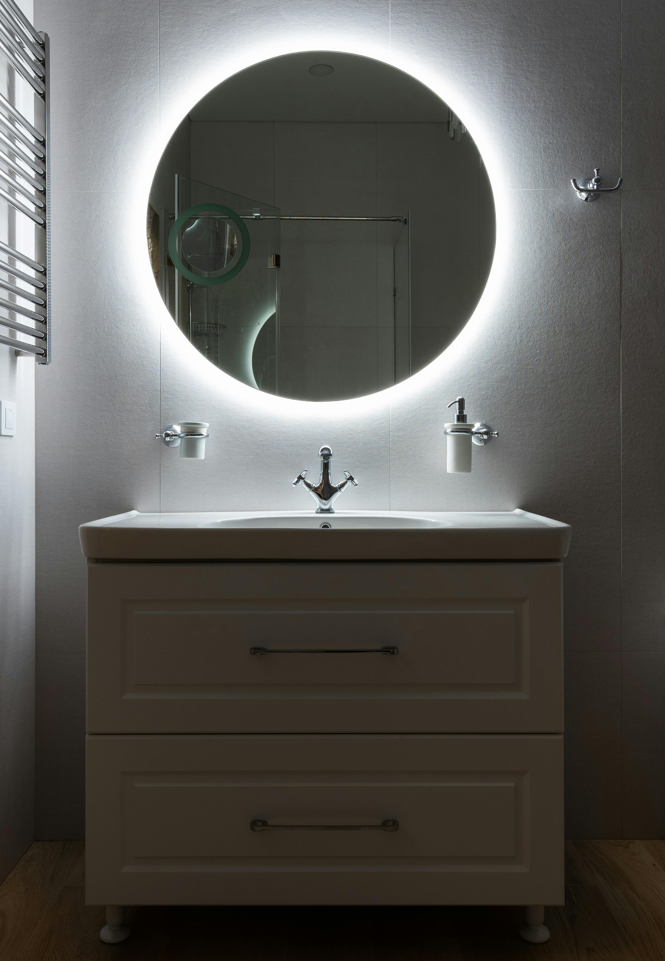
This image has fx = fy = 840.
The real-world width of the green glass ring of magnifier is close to 21 cm.
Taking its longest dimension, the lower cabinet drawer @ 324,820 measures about 94 cm.
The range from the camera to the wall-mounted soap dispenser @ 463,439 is 207 cm.
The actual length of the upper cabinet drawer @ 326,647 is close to 93 cm.
